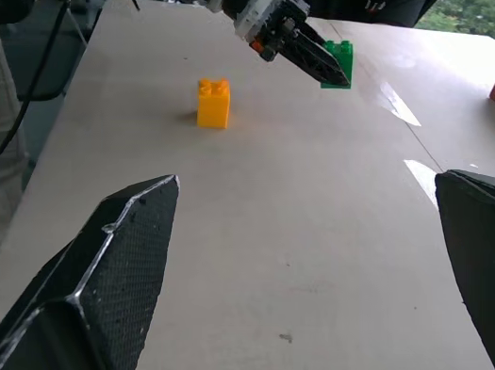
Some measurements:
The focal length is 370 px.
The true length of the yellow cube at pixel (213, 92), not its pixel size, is 1.9 inches.
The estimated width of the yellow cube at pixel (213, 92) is 1.2 inches.
